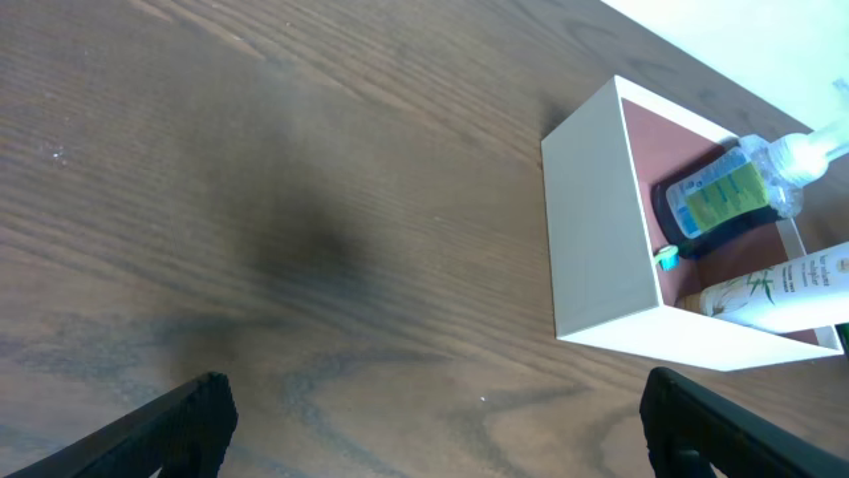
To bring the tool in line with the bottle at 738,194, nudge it right.
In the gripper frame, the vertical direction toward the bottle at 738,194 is down.
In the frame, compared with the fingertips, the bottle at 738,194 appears higher.
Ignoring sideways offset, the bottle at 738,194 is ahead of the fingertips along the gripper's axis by 269 millimeters.
